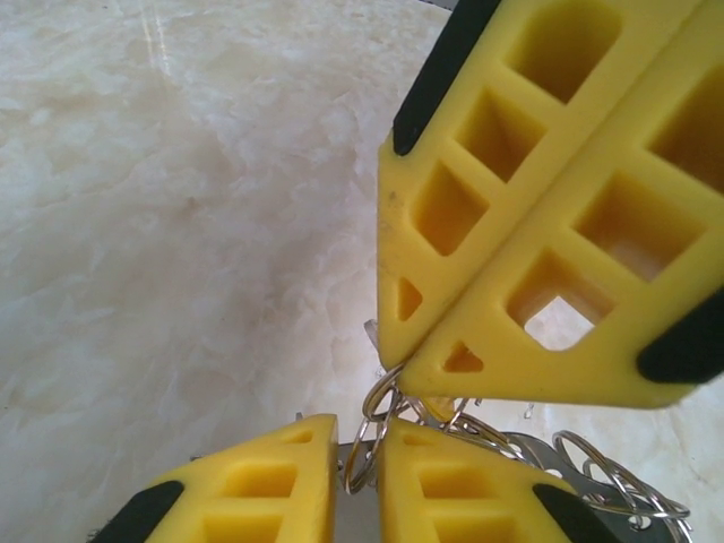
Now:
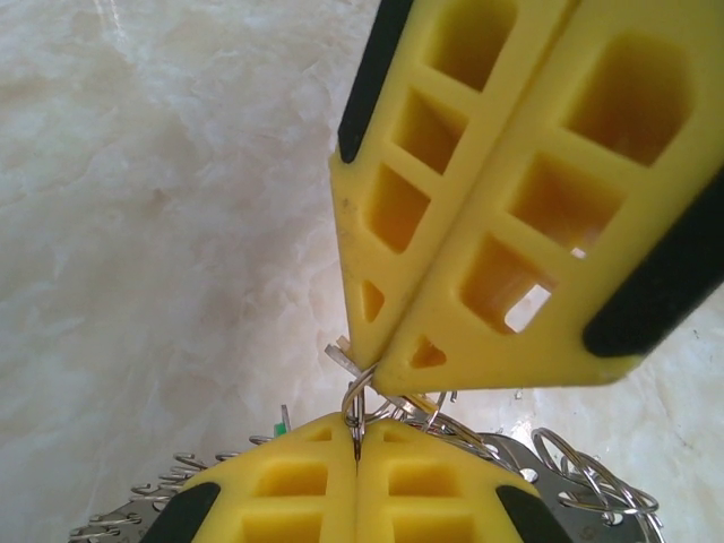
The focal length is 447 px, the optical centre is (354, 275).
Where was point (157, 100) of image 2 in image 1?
[198, 118]
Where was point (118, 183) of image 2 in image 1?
[155, 190]
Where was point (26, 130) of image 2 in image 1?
[77, 138]
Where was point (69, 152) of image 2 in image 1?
[114, 159]
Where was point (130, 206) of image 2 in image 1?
[165, 211]
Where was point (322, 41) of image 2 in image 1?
[354, 74]
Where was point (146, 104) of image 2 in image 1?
[187, 121]
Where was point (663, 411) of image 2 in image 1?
[676, 442]
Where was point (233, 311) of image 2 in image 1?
[253, 313]
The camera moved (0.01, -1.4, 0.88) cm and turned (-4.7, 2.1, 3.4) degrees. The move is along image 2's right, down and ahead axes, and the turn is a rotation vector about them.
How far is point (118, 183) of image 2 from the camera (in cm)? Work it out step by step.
Match in image 1: (155, 190)
Lens distortion: small
Without the rotation = (155, 190) rotated by (4.7, -2.1, -3.4) degrees = (125, 162)
Shift in y = 162 - 183 = -21 px
Pixels from centre = 162 - 275 = -113 px
Depth = (focal length * move down - pixels from centre * move ahead) / shift = (447 * (-1.4) - (-113) * 0.88) / (-21) = (-625.8 - (-99.44)) / (-21) = -526.36 / (-21) = 25.1 cm
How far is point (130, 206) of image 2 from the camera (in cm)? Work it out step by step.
Match in image 1: (165, 211)
Lens distortion: small
Without the rotation = (165, 211) rotated by (4.7, -2.1, -3.4) degrees = (138, 184)
Shift in y = 184 - 206 = -22 px
Pixels from centre = 184 - 275 = -91 px
Depth = (focal length * move down - pixels from centre * move ahead) / shift = (447 * (-1.4) - (-91) * 0.88) / (-22) = (-625.8 - (-80.08)) / (-22) = -545.72 / (-22) = 24.8 cm
